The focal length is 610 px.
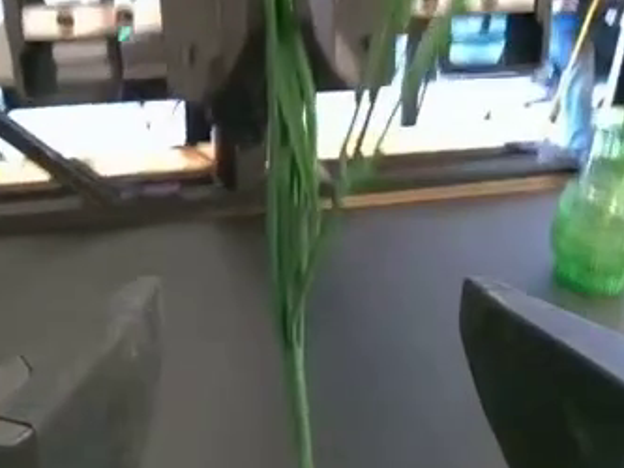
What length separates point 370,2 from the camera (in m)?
0.177

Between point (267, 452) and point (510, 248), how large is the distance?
31.1 centimetres

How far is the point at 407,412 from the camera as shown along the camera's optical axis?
0.375 meters

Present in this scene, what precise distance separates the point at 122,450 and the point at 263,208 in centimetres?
51.9

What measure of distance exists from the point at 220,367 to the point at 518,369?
0.329 meters

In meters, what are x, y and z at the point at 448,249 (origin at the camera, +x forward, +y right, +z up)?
(0.548, 0.119, -0.013)

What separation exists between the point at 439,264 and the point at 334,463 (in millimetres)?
230

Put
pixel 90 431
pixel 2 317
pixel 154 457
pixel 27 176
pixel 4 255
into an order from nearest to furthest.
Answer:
1. pixel 90 431
2. pixel 154 457
3. pixel 2 317
4. pixel 4 255
5. pixel 27 176

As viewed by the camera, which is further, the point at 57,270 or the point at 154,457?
the point at 57,270

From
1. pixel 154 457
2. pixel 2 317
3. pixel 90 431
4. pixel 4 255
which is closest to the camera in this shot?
pixel 90 431

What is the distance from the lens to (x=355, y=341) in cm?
43.2

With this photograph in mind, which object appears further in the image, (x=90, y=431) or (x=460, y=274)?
(x=460, y=274)

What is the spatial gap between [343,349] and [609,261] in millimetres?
216

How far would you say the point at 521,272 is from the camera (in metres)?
0.518

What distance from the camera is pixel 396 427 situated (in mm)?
364

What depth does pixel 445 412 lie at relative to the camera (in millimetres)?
377

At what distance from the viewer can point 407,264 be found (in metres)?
0.522

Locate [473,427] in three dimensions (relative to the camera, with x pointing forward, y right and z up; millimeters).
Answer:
(368, 93, -112)

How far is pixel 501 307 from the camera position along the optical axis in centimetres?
9.4

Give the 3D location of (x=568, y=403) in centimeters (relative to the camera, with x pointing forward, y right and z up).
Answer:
(7.9, 3.2, -2.1)

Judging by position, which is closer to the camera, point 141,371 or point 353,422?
point 141,371

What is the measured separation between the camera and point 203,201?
57.6cm
